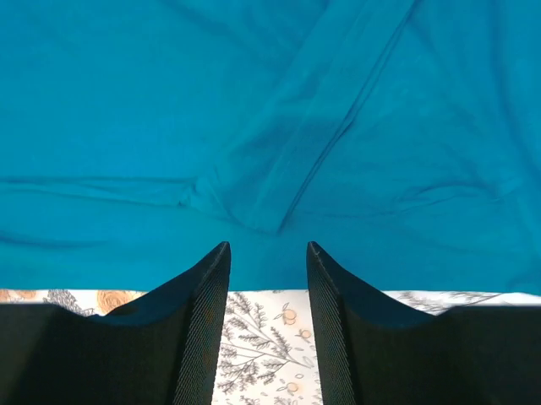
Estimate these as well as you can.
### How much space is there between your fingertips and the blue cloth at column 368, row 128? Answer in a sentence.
The straight-line distance between the gripper tips and the blue cloth is 0.10 m.

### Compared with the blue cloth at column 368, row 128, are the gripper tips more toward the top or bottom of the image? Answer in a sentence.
The gripper tips are nearer the bottom of the image than the blue cloth at column 368, row 128.

